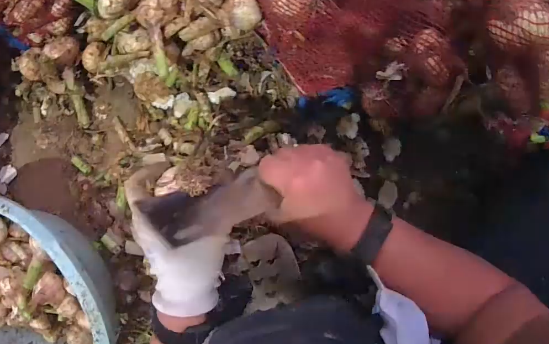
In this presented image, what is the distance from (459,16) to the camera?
28.0 cm

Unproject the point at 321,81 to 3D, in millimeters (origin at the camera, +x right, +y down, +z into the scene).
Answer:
(62, -111, 413)

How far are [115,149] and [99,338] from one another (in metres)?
0.31

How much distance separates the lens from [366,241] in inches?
11.79

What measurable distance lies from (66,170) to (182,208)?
1.336ft

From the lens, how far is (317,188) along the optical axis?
295 mm

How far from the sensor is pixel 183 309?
270 millimetres

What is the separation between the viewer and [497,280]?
26.5 centimetres

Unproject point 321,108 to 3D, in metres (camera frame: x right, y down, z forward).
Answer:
(0.070, -0.091, 0.494)

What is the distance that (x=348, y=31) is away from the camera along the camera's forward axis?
1.023ft

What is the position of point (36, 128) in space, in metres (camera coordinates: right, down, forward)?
(-0.429, -0.072, 0.504)

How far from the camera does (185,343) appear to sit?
27.7cm

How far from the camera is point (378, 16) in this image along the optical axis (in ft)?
0.96

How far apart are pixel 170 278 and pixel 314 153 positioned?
16.6 cm

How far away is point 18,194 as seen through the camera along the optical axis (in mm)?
526
